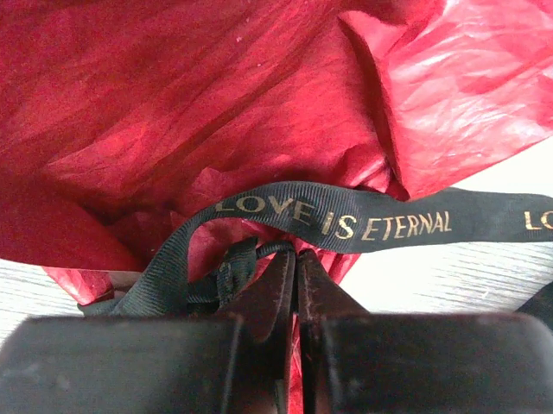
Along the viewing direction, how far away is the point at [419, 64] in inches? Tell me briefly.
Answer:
Around 5.2 in.
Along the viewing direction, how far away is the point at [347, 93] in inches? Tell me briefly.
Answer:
Around 5.7 in.
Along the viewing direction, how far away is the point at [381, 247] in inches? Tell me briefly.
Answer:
Around 5.8 in.
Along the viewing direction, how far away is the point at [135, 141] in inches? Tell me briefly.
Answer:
Around 5.8 in.
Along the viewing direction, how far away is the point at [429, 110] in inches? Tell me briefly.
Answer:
Around 5.3 in.
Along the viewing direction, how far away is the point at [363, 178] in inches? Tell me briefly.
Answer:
Around 5.8 in.
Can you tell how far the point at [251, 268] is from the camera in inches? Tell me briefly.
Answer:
Maybe 5.6 in.
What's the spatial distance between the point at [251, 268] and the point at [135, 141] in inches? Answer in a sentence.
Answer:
My estimate is 2.6 in.
